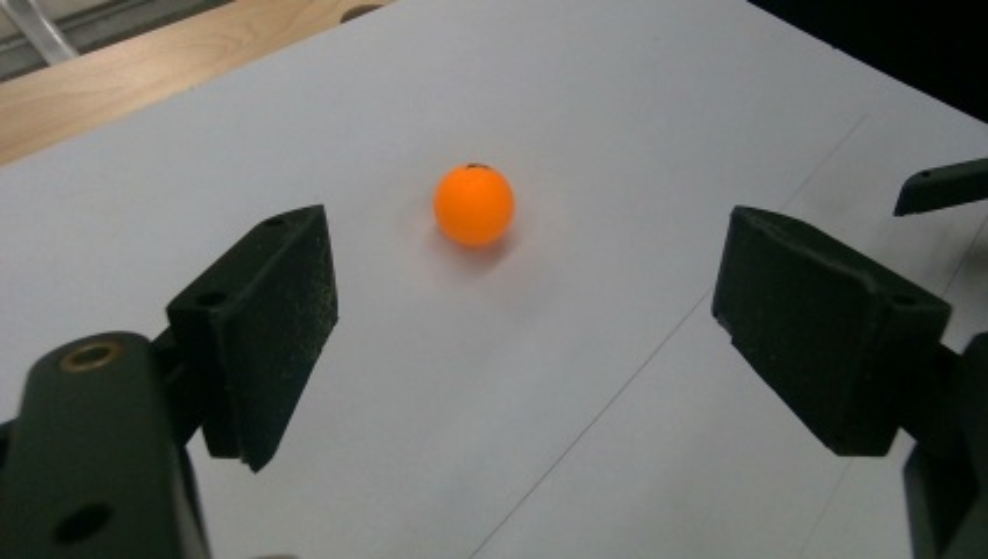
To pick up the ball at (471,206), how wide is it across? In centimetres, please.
3.9

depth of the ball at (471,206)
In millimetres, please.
235

